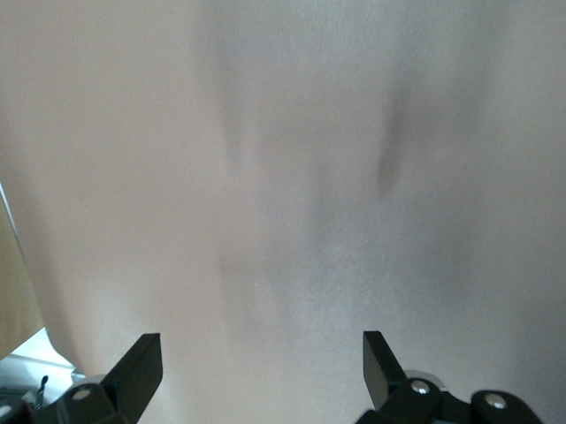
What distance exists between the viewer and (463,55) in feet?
0.567

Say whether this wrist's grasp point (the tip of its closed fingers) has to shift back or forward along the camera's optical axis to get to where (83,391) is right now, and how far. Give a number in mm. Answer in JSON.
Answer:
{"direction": "back", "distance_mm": 60}

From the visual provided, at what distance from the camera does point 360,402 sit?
0.888 ft

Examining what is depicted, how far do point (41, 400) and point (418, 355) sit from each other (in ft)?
1.312

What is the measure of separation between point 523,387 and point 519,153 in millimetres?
169

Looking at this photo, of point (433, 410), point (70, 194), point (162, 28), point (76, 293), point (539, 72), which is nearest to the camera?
point (433, 410)

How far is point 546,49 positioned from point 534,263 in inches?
4.70

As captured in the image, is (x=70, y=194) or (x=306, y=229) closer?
(x=306, y=229)

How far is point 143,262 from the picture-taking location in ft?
0.854

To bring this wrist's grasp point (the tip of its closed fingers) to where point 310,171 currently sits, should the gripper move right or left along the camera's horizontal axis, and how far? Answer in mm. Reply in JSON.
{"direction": "right", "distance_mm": 27}

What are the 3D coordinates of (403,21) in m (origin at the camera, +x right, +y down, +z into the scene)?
(0.060, -0.098, 0.173)

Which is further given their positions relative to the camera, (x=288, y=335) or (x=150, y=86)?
(x=288, y=335)

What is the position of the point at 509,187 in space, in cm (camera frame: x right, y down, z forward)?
(12.7, -1.5, 19.2)

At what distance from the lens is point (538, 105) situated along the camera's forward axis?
17.4 cm

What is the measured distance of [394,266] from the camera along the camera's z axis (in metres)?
0.223

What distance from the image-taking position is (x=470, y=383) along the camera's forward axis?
9.66 inches

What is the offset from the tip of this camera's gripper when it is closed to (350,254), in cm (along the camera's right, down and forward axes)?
(5.4, -3.2, 6.2)

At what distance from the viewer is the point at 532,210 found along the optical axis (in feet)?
0.637

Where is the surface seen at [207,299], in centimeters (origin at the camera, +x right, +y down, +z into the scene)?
(-6.0, 6.6, 26.1)

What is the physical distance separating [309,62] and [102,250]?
0.206 meters

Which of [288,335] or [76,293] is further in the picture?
[76,293]

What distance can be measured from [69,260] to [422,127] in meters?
0.279

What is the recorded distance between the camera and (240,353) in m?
0.276

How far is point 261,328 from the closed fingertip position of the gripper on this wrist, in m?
0.103

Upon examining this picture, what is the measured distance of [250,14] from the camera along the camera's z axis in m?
0.184

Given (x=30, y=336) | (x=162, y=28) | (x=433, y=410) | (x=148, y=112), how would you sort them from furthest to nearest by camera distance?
(x=30, y=336) > (x=148, y=112) > (x=162, y=28) > (x=433, y=410)

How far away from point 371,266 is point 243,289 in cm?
9.4
